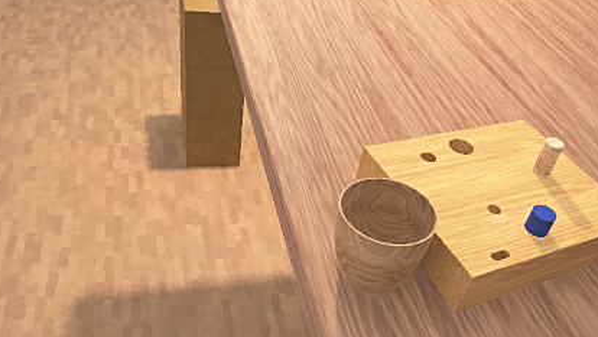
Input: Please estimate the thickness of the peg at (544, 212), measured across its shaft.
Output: 0.02m
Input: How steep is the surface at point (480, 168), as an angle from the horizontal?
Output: 0°
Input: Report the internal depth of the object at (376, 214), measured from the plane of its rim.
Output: 0.06m
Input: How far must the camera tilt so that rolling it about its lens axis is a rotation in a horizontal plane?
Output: 53°
